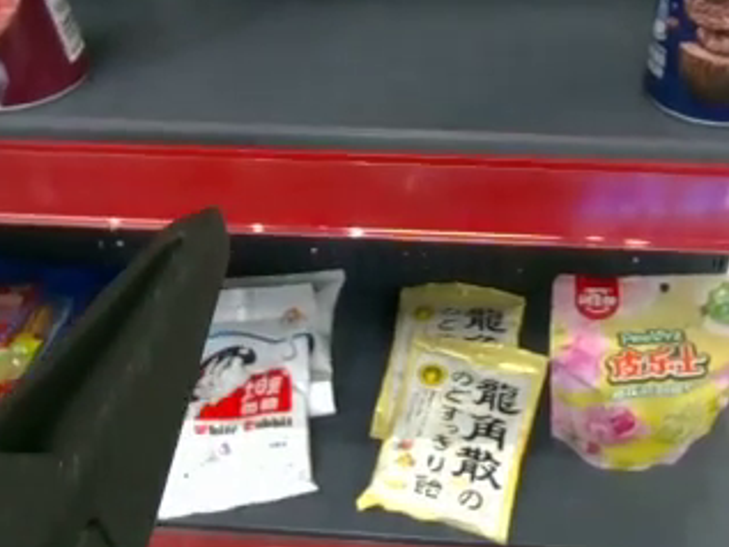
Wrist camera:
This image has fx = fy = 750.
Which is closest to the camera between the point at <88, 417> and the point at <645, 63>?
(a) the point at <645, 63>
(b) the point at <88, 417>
b
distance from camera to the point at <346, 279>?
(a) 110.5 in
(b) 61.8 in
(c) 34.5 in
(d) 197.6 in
c
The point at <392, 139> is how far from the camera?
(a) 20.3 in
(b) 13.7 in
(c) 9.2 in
b
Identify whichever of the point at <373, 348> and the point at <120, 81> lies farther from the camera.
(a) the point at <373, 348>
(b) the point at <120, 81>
a
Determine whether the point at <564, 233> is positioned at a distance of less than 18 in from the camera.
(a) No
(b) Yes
b
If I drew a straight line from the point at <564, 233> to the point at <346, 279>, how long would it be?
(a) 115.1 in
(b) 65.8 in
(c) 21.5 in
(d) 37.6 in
c
